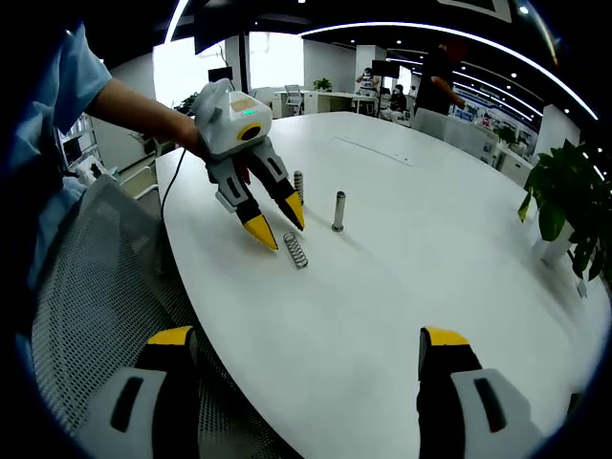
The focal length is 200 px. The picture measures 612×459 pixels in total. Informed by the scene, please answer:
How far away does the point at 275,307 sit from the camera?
198mm

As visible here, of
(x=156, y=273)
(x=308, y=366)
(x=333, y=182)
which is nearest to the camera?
(x=308, y=366)

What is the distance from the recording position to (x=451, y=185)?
0.416 metres

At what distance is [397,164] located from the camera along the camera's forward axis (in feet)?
1.573

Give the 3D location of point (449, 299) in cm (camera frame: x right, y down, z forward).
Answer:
(17.2, 7.7, 19.5)

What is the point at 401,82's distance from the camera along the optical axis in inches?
162.82

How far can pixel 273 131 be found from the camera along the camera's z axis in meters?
0.711

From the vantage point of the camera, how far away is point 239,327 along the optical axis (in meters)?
0.179

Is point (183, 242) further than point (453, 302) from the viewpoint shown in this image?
Yes

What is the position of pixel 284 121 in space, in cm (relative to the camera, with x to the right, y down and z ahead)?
(-12.1, -55.6, 85.8)

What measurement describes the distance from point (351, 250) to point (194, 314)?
21.1cm

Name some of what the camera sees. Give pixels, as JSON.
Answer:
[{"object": "spring", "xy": [296, 185]}]

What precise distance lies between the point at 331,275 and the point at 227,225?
177 mm

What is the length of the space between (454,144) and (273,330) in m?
1.138

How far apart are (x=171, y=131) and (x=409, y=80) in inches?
264.19

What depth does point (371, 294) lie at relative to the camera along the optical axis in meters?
0.210

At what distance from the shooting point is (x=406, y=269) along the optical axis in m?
0.233

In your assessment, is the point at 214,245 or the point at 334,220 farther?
the point at 334,220
